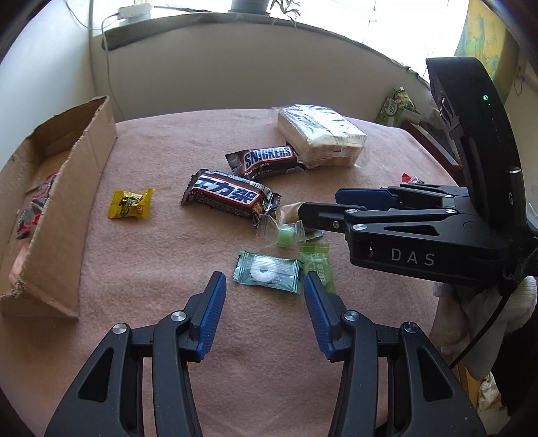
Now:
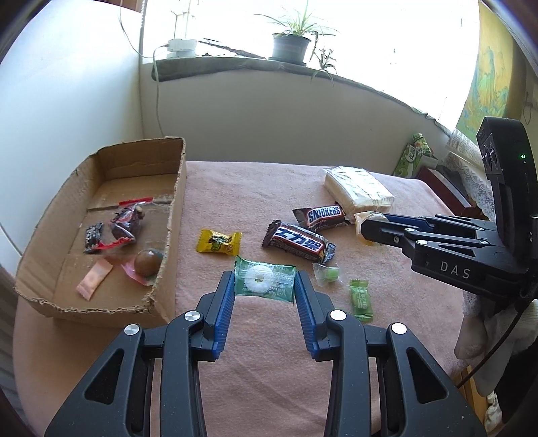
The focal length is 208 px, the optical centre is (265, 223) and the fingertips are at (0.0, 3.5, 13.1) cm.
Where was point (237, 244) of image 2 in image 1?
[147, 203]
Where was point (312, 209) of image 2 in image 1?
[250, 151]
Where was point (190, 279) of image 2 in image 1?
[97, 252]
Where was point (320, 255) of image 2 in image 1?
[255, 209]
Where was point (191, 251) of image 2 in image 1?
[102, 219]
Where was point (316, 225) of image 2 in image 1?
[255, 171]
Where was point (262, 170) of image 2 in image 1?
[202, 117]
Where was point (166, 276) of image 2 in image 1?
[40, 251]
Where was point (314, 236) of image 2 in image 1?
[249, 184]
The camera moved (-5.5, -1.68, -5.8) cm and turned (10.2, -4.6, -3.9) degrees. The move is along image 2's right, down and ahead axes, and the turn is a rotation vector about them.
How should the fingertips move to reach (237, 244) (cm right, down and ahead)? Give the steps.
Match in image 1: (147, 203)
Lens distortion: too large to triangulate
Estimated depth ≈ 21.9 cm
Right of the camera = (x - centre x) × depth / focal length = (237 - 265) × 21.9 / 208 = -2.9 cm
Down from the camera = (y - centre y) × depth / focal length = (244 - 223) × 21.9 / 208 = 2.2 cm
From the fingertips = (right, down, depth) - fingertips = (-2.9, 2.2, 21.9) - (0.0, 3.5, 13.1) = (-2.9, -1.3, 8.8) cm
Between the fingers? no
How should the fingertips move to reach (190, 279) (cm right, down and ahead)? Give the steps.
Match in image 1: (97, 252)
Lens distortion: too large to triangulate
Estimated depth ≈ 19.0 cm
Right of the camera ≈ -7.4 cm
Down from the camera ≈ 5.5 cm
From the fingertips = (right, down, depth) - fingertips = (-7.4, 5.5, 19.0) - (0.0, 3.5, 13.1) = (-7.4, 2.0, 5.9) cm
Between the fingers? no
